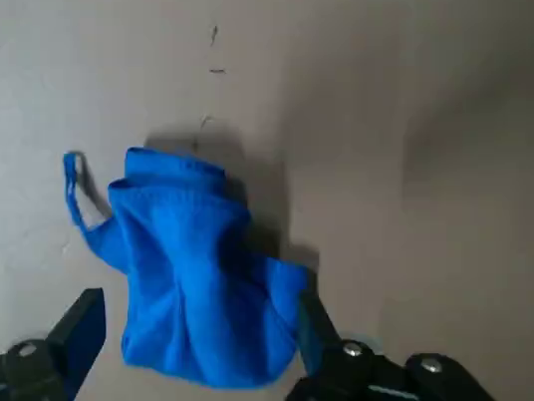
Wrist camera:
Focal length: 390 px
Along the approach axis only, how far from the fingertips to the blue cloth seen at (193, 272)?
around 0.046 meters
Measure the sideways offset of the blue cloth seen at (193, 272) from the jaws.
left: 0.008 meters
